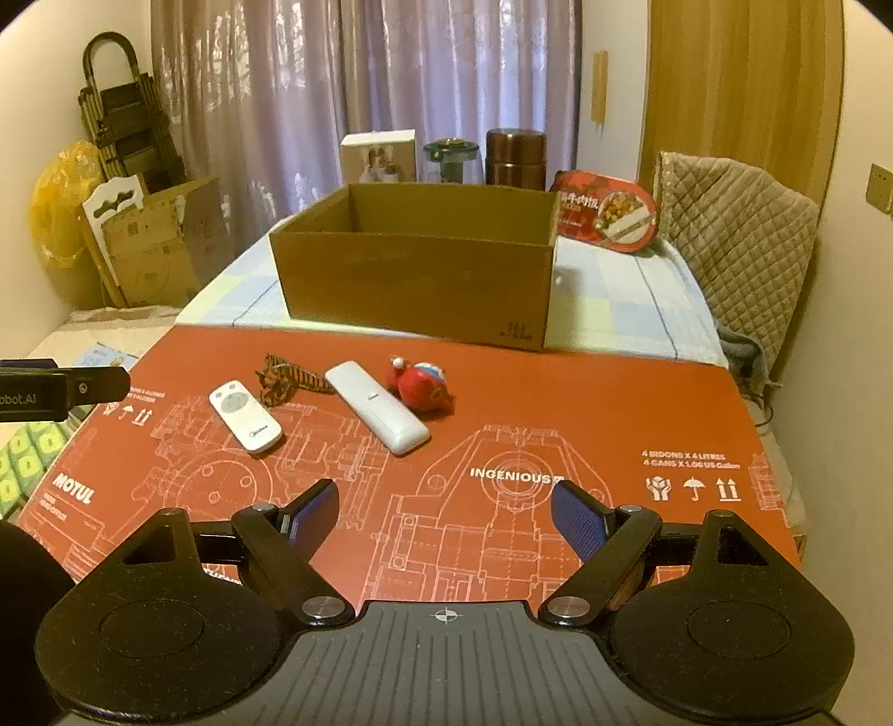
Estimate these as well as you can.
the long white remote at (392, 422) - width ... 1.5 inches.
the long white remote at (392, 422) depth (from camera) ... 14.4 inches.
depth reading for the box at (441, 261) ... 16.4 inches.
